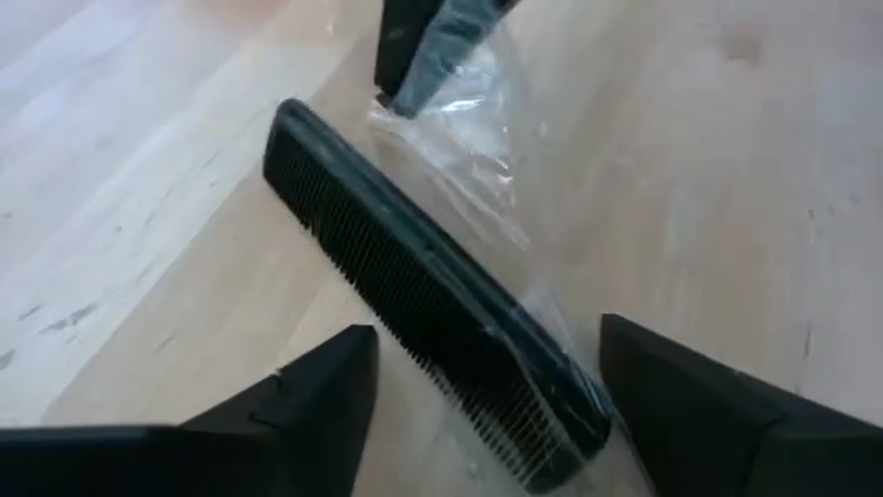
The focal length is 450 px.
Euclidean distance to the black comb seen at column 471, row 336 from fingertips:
0.5 inches.
